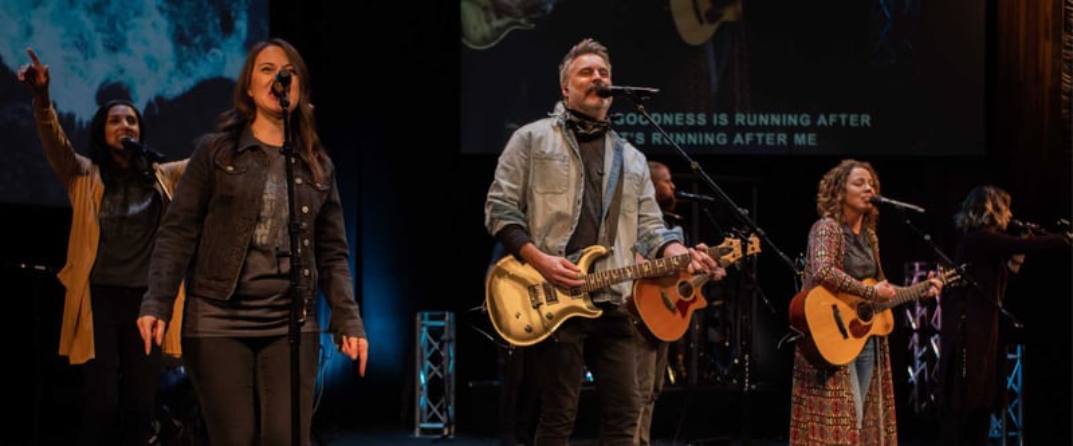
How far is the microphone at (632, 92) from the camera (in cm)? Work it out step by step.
Edge pixels: (596, 90), (659, 93)
Physical size across the view ≈ 23.6 cm
Size in pixels = √((659 - 596)² + (93 - 90)²) = 63 px
Focal length ≈ 1170 px
Depth = focal length · physical size / size in pixels = 1170 · 23.6 / 63 = 438.3 cm
